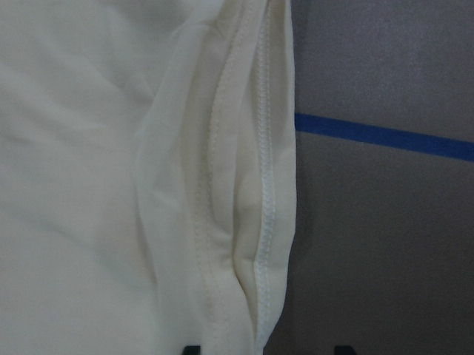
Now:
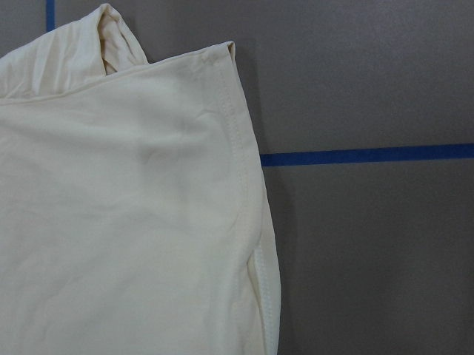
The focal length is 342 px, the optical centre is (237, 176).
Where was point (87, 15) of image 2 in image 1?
out of view
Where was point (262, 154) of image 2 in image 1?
[303, 111]
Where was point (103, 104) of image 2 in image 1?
out of view
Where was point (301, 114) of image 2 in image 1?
[369, 69]
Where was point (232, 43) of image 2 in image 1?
out of view
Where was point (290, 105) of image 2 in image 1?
[357, 54]
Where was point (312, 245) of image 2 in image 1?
[346, 249]
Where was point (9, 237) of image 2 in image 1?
out of view
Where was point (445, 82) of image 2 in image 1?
out of view
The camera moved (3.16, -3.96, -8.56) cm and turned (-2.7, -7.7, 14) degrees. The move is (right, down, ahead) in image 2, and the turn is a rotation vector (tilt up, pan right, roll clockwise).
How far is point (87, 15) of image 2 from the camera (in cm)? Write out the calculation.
Same point in image 1: out of view, so can't triangulate
Depth by eye ~ 31.9 cm
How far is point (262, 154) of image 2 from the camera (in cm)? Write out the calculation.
Same point in image 1: (303, 111)
Lens distortion: small
Without the rotation = (303, 111) rotated by (2.7, 7.7, -14) degrees = (332, 71)
Parallax in y = 71 - 154 = -83 px
Pixels from centre = 71 - 176 = -105 px
Depth = (focal length * move down - pixels from centre * move ahead) / parallax = (342 * (-3.96) - (-105) * (-8.56)) / (-83) = (-1354.32 - 898.8) / (-83) = -2253.12 / (-83) = 27.1 cm
